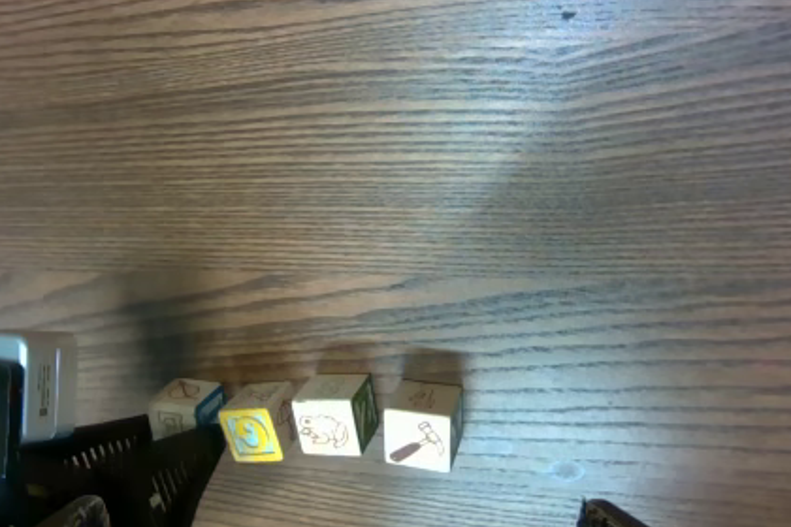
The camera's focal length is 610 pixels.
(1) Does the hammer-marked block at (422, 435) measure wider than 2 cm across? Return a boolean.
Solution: True
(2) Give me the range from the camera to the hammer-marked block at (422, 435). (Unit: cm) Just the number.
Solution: 27.0
